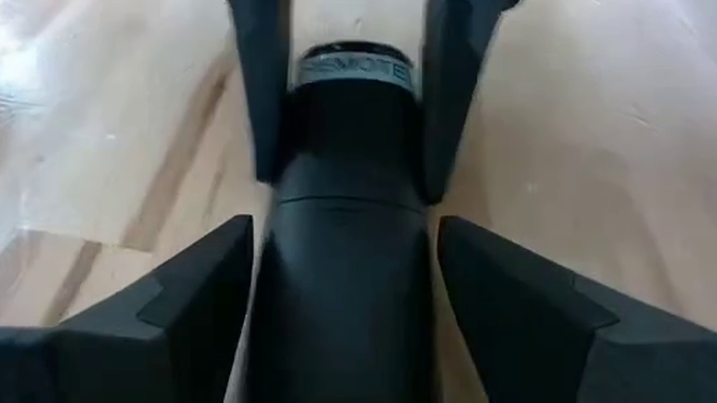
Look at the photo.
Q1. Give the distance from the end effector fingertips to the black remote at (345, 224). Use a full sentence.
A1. Right now, the black remote at (345, 224) is 1.1 cm from the gripper tips.

